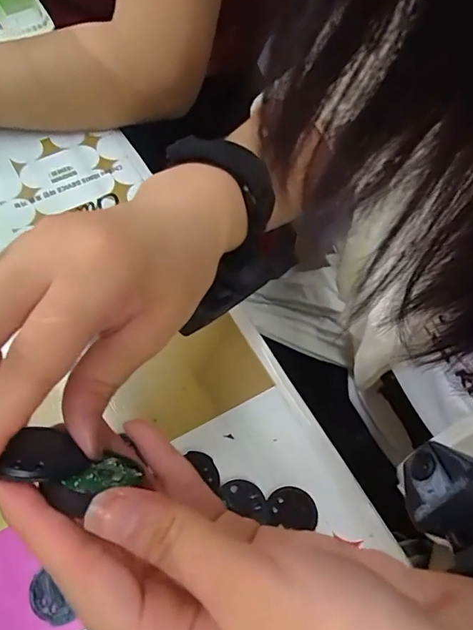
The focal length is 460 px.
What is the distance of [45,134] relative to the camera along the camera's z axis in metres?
0.372

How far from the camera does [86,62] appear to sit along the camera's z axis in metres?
0.354

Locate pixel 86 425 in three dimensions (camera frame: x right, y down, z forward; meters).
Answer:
(-0.048, 0.036, 0.138)

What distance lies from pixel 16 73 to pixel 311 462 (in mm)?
347

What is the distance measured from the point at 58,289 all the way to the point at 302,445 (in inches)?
7.55

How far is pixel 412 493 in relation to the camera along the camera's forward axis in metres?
0.179

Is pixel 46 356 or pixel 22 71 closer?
pixel 46 356

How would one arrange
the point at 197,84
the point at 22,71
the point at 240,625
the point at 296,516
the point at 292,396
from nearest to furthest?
the point at 240,625, the point at 296,516, the point at 292,396, the point at 22,71, the point at 197,84

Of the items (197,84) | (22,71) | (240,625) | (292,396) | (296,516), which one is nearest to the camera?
(240,625)

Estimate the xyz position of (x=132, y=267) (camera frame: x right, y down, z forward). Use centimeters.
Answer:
(-3.1, -1.3, 13.4)

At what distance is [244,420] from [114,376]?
5.73 inches

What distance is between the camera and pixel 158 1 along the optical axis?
34.8 cm

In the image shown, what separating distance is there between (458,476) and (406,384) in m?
0.125

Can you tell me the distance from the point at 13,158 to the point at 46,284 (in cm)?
28.2

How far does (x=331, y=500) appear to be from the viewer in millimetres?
258

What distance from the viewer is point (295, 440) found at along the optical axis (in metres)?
0.275

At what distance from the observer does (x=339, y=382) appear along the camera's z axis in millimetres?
341

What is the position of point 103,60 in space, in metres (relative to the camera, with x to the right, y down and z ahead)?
(-0.101, -0.186, 0.357)

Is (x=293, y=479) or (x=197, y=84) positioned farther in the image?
(x=197, y=84)

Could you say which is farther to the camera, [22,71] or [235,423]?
[22,71]

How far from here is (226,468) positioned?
0.262 m

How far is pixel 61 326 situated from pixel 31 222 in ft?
0.803

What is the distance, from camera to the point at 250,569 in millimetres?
108
